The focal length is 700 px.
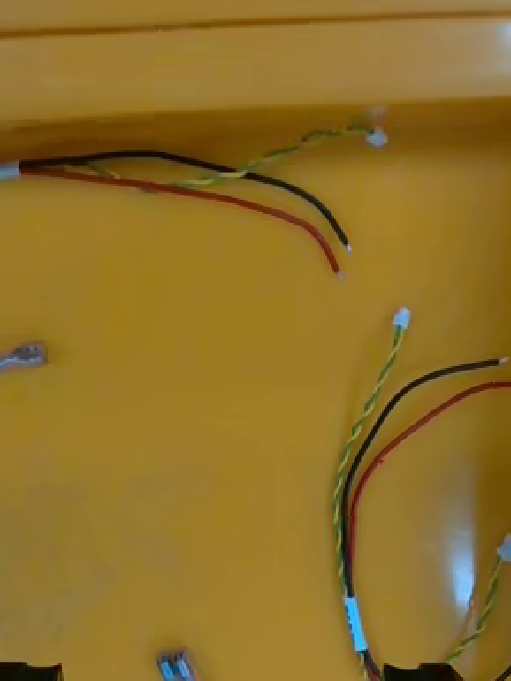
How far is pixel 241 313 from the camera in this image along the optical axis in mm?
215

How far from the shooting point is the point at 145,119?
0.472 ft

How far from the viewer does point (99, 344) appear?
0.703 feet

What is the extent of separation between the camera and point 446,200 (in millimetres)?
211

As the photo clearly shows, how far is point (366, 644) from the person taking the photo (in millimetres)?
254

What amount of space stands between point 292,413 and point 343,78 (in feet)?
0.38

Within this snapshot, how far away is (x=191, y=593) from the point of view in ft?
0.80

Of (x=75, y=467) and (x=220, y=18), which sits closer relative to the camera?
(x=220, y=18)

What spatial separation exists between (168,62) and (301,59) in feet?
0.08

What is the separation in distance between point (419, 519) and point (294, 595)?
5.2 centimetres

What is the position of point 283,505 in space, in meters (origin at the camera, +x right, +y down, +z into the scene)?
(0.009, 0.055, 0.236)

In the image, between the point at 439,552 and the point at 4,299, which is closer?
the point at 4,299

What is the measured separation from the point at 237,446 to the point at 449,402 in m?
0.07

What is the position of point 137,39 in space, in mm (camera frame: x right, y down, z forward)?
(-23, -57, 132)

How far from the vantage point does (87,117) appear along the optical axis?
13.8 centimetres

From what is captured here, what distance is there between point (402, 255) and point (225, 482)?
0.09 meters

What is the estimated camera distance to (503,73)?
0.14 m

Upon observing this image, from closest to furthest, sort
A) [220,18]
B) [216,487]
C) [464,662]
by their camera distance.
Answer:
[220,18], [216,487], [464,662]

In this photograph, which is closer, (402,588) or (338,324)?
(338,324)

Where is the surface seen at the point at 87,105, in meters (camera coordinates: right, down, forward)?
(-0.033, -0.046, 0.135)

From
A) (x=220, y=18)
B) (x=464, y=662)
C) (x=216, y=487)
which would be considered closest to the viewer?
(x=220, y=18)

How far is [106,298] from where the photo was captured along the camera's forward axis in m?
0.21

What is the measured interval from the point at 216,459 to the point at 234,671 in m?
0.09
